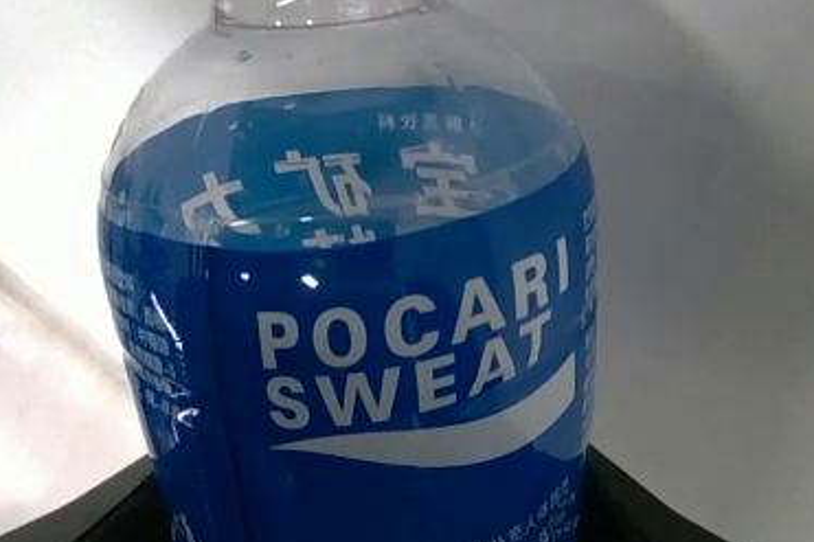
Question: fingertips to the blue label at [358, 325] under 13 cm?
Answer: yes

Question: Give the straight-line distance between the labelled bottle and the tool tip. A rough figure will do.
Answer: about 8 cm

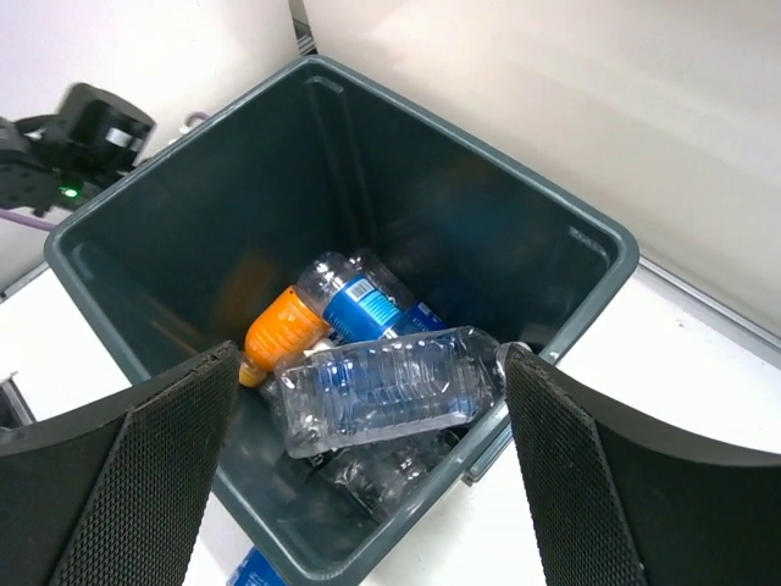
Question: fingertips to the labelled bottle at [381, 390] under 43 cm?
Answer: yes

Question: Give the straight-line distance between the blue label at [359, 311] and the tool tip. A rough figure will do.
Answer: about 33 cm

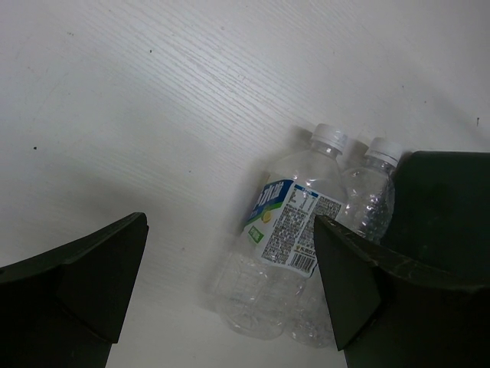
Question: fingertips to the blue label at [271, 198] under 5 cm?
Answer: no

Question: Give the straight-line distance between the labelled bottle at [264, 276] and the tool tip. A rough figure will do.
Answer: about 12 cm

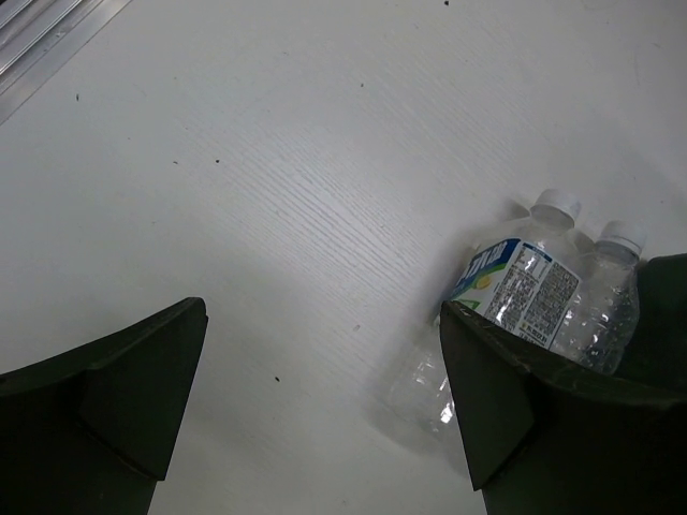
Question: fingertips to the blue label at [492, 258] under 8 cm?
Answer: no

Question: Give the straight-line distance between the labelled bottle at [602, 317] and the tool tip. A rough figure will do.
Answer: about 23 cm

